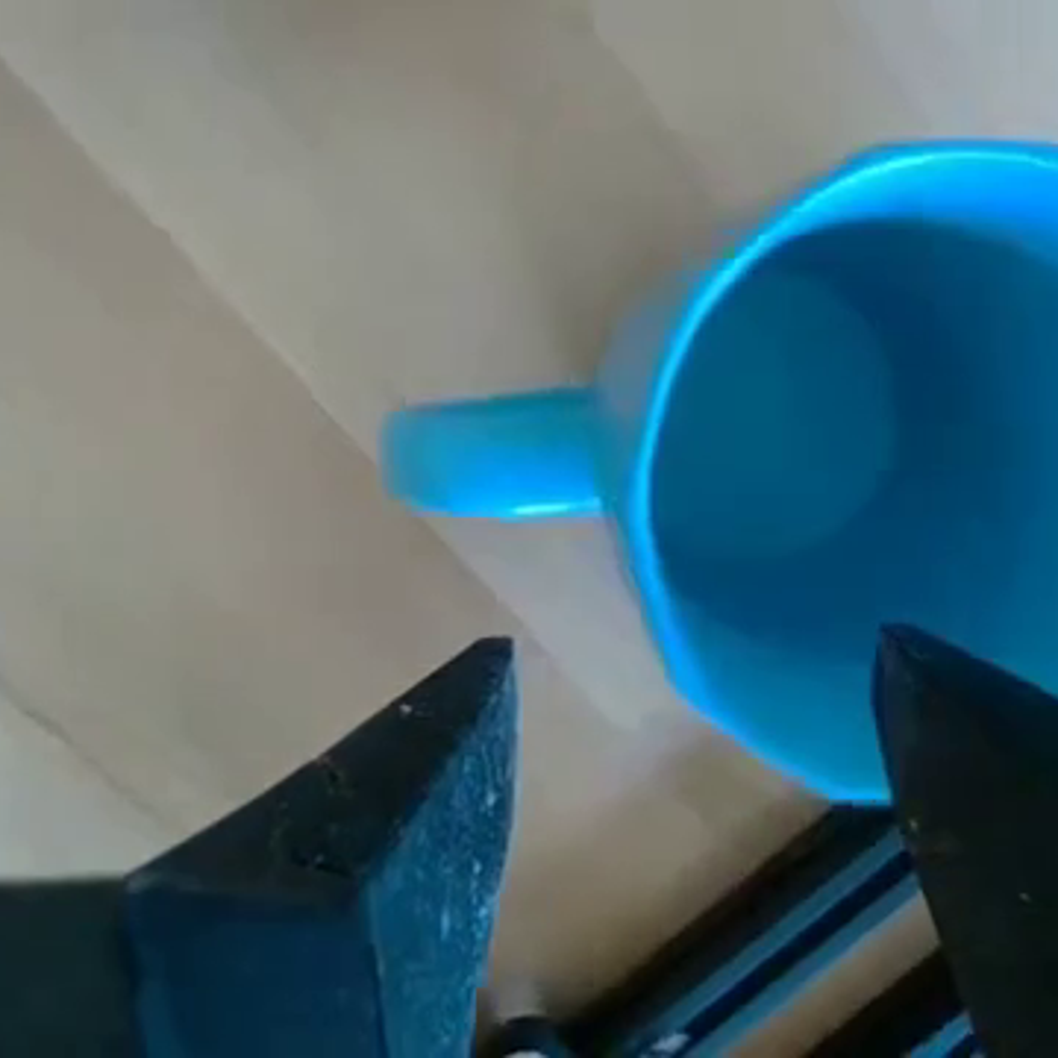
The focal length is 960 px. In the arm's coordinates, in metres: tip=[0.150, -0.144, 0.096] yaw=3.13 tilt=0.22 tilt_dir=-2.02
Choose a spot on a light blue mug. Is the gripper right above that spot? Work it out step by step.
Light blue mug: pixel (944, 456)
Spot straight below the gripper: (666, 661)
Gap right in the picture ≈ 0.068 m
Gap up in the picture ≈ 0.020 m
Picture right, in the arm's axes = (cos(yaw), sin(yaw)) = (cos(3.13), sin(3.13)) = (-1.000, 0.012)
Picture up, in the arm's axes = (-sin(yaw), cos(yaw)) = (-0.012, -1.000)
Move = gap right × picture right + gap up × picture up = 0.068 × (-1.000, 0.012) + 0.020 × (-0.012, -1.000) = (-0.068, -0.019) m
Target = tip + move = (0.150, -0.144) + (-0.068, -0.019) = (0.082, -0.163) m
Distance to move = √((-0.068)² + (-0.019)²) = 0.071 m
Lined up (within 0.02 m)? 0.071 ≥ 0.02, so no
